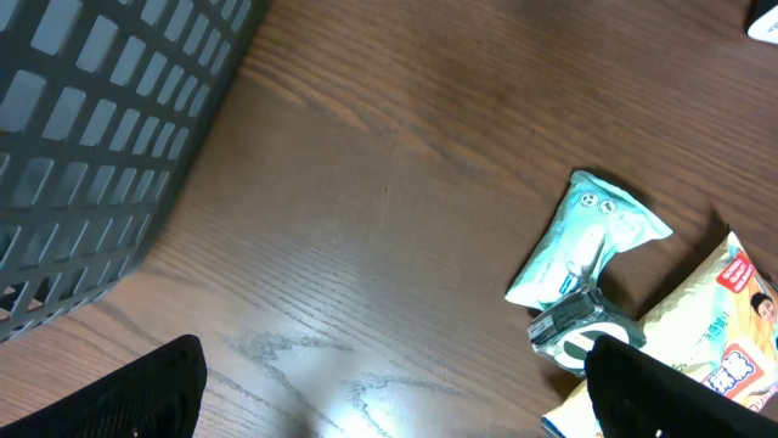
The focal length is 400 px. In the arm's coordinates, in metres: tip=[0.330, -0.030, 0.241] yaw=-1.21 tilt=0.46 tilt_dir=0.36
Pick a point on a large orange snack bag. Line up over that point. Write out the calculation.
Large orange snack bag: pixel (709, 326)
Spot straight below the gripper: (390, 260)
Gap right in the image ≈ 0.238 m
Gap up in the image ≈ -0.042 m
Image right, in the arm's axes = (cos(yaw), sin(yaw)) = (cos(-1.21), sin(-1.21)) = (0.353, -0.936)
Image up, in the arm's axes = (-sin(yaw), cos(yaw)) = (0.936, 0.353)
Move = gap right × image right + gap up × image up = 0.238 × (0.353, -0.936) + (-0.042) × (0.936, 0.353) = (0.045, -0.238) m
Goal = tip + move = (0.330, -0.030) + (0.045, -0.238) = (0.375, -0.268) m
Distance to move = √(0.045² + (-0.238)²) = 0.242 m
Lined up before the move (within 0.02 m)? 0.242 ≥ 0.02, so no
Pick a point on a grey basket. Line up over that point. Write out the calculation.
Grey basket: pixel (117, 66)
Spot straight below the gripper: (390, 260)
Gap right in the image ≈ -0.134 m
Gap up in the image ≈ 0.108 m
Image right, in the arm's axes = (cos(yaw), sin(yaw)) = (cos(-1.21), sin(-1.21)) = (0.353, -0.936)
Image up, in the arm's axes = (-sin(yaw), cos(yaw)) = (0.936, 0.353)
Move = gap right × image right + gap up × image up = -0.134 × (0.353, -0.936) + 0.108 × (0.936, 0.353) = (0.054, 0.164) m
Goal = tip + move = (0.330, -0.030) + (0.054, 0.164) = (0.384, 0.134) m
Distance to move = √(0.054² + 0.164²) = 0.173 m
Lined up before the move (within 0.02 m)? 0.173 ≥ 0.02, so no
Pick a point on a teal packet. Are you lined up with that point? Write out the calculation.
Teal packet: pixel (603, 224)
Spot straight below the gripper: (390, 260)
Gap right in the image ≈ 0.168 m
Gap up in the image ≈ 0.034 m
Image right, in the arm's axes = (cos(yaw), sin(yaw)) = (cos(-1.21), sin(-1.21)) = (0.353, -0.936)
Image up, in the arm's axes = (-sin(yaw), cos(yaw)) = (0.936, 0.353)
Move = gap right × image right + gap up × image up = 0.168 × (0.353, -0.936) + 0.034 × (0.936, 0.353) = (0.091, -0.145) m
Goal = tip + move = (0.330, -0.030) + (0.091, -0.145) = (0.421, -0.175) m
Distance to move = √(0.091² + (-0.145)²) = 0.171 m
Lined up (within 0.02 m)? 0.171 ≥ 0.02, so no
